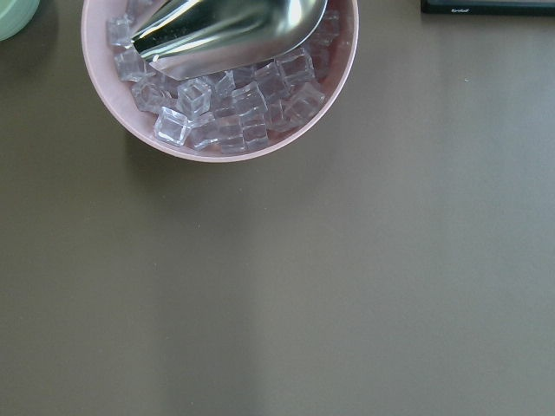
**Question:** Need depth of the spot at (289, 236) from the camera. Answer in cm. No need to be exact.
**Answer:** Close to 38 centimetres.

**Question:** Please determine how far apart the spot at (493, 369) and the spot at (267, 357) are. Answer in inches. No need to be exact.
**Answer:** I'd say 8 inches.

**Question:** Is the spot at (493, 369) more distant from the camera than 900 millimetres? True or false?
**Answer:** False.

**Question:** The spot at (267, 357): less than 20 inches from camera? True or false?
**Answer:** True.

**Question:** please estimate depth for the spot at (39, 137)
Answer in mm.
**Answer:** It's roughly 388 millimetres from the lens.

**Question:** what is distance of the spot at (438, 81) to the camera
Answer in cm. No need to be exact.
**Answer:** That's 38 centimetres.

